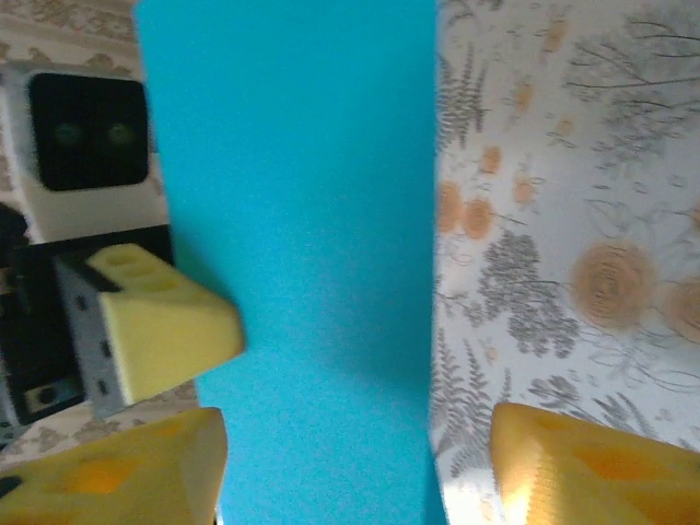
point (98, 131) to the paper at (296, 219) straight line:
4 inches
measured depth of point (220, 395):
5 inches
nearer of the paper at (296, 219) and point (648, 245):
the paper at (296, 219)
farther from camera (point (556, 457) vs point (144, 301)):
point (144, 301)
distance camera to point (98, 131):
6 inches
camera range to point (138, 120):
7 inches
